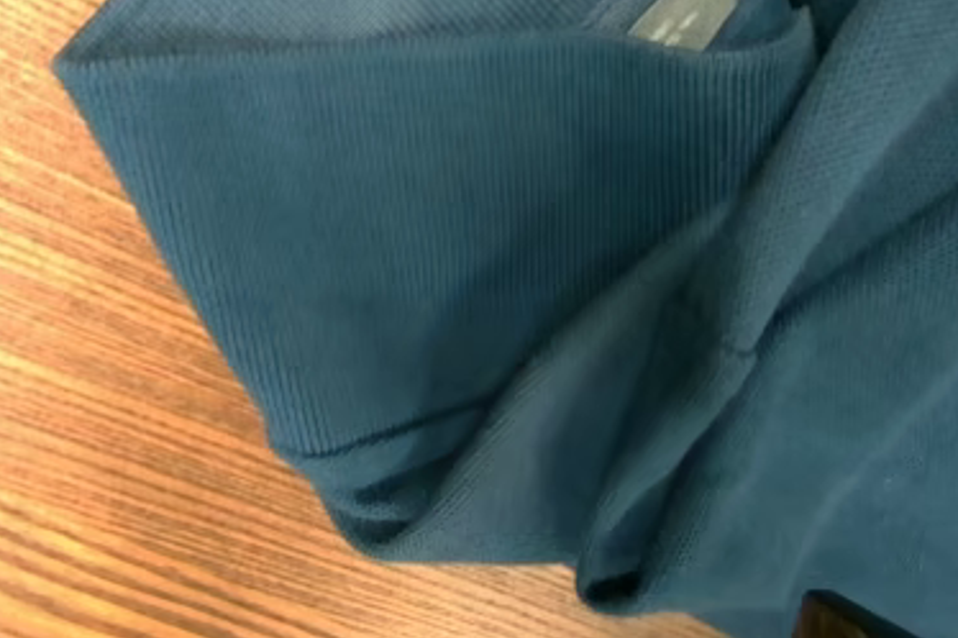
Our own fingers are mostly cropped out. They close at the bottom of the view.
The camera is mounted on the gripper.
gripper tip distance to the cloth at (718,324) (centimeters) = 10.3
